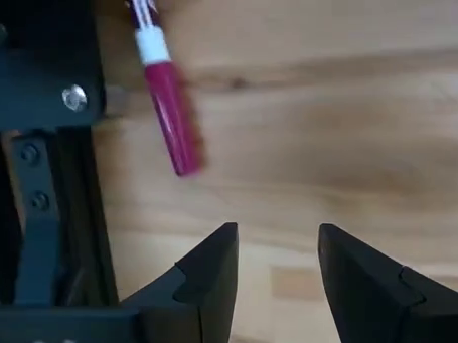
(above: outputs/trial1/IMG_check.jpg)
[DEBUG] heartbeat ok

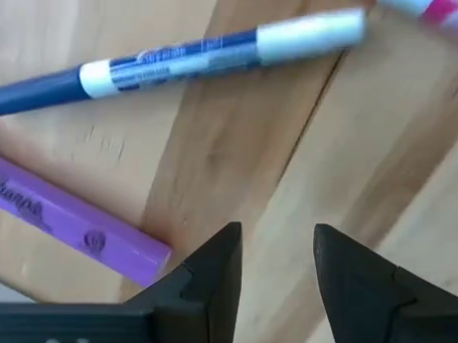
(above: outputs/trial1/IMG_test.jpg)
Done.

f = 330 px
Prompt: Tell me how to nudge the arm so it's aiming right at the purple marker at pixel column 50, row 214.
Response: Move 9.1 cm left and 0.0 cm up to align with the purple marker at pixel column 50, row 214.

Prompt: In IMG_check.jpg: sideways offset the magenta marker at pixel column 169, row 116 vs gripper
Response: Roughly 4.4 cm left for the magenta marker at pixel column 169, row 116.

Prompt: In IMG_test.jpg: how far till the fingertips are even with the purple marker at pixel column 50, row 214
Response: About 2.0 cm.

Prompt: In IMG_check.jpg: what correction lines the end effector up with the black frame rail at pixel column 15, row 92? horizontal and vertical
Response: Approximately 10.0 cm left and 4.6 cm up.

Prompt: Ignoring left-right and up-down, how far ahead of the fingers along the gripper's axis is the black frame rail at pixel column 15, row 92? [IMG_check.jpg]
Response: Around 2.9 cm forward.

